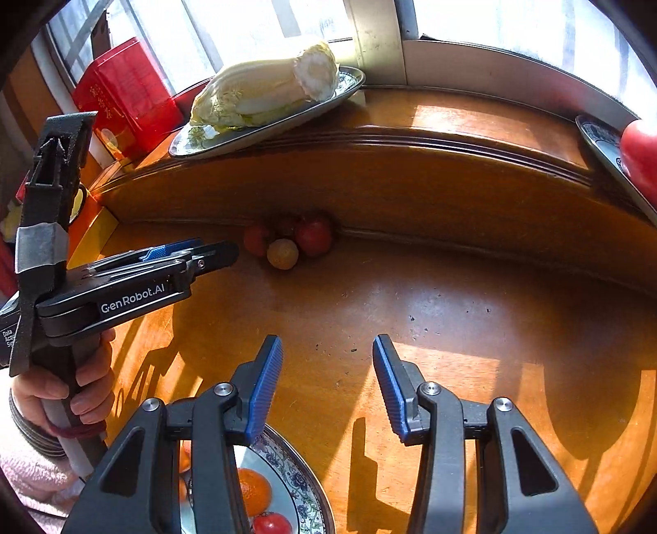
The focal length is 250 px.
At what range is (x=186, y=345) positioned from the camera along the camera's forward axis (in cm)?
19.9

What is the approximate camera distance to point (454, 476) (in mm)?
41

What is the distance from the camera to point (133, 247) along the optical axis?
31.7 centimetres

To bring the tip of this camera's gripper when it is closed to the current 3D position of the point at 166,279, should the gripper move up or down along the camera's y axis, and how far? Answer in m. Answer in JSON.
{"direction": "up", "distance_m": 0.034}

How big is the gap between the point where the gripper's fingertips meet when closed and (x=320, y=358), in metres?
0.05

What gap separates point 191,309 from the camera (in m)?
0.22

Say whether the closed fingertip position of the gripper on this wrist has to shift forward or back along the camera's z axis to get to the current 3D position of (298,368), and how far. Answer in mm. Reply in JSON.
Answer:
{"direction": "forward", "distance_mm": 40}

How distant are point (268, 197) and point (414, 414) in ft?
0.65

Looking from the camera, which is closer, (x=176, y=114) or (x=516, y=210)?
(x=516, y=210)

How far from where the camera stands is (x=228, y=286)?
0.22 metres

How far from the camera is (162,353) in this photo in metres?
0.20

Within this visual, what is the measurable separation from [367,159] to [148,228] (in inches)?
14.27

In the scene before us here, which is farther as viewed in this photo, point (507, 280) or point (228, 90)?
point (507, 280)

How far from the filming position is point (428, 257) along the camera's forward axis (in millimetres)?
190

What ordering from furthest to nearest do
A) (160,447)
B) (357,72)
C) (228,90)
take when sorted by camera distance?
(357,72) → (228,90) → (160,447)

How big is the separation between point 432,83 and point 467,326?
0.20 m

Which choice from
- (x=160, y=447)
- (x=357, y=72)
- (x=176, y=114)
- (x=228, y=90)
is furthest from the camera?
(x=176, y=114)

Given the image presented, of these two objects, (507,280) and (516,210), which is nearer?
(516,210)

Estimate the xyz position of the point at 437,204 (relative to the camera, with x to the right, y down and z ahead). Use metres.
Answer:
(0.076, -0.049, 0.160)

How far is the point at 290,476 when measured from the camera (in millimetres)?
121

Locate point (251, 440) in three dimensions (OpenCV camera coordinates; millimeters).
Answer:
(-23, 49, 61)

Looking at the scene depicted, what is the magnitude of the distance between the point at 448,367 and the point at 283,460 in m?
0.12

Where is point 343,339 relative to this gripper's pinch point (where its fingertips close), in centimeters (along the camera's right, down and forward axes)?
(0.9, 0.8, 4.4)

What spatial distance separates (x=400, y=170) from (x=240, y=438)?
16.2 cm

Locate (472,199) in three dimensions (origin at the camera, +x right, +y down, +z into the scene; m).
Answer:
(0.096, -0.050, 0.144)

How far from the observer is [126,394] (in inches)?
7.24

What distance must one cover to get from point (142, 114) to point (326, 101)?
0.30 m
